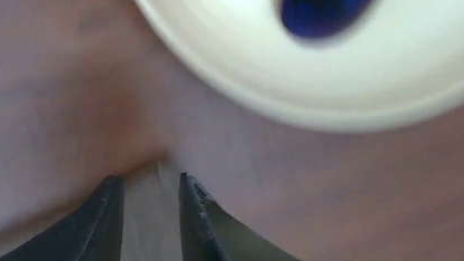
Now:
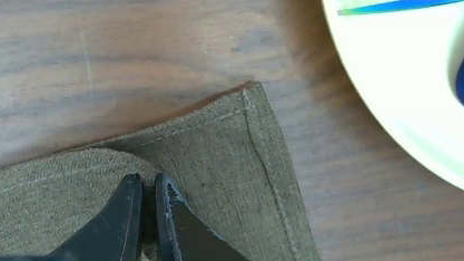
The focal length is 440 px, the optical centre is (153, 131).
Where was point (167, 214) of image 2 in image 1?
on the gripper
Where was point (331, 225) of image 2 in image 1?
[208, 171]
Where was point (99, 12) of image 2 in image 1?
out of view
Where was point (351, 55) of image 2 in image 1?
[165, 20]
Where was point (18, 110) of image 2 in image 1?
out of view
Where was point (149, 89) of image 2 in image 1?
[9, 88]
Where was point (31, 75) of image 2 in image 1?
out of view
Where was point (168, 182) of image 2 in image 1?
on the gripper
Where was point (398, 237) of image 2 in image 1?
[271, 166]
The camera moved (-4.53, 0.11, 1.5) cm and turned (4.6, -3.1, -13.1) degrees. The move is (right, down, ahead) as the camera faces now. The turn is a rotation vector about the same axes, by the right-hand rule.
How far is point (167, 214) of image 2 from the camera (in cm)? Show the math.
Same point in image 1: it moves with the camera, so can't triangulate
Estimated depth ≈ 10.4 cm
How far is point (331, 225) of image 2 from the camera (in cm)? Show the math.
Same point in image 1: (208, 171)
Lens distortion: small
Without the rotation = (208, 171) rotated by (-4.6, 3.1, 13.1) degrees = (218, 222)
Parallax in x = 218 - 331 = -113 px
Pixels from centre = 218 - 153 = 65 px
Depth = (focal length · move right - pixels from centre · move ahead) / parallax = (440 · (-4.53) - 65 · 1.5) / (-113) = (-1993.2 - 97.5) / (-113) = -2090.7 / (-113) = 18.5 cm
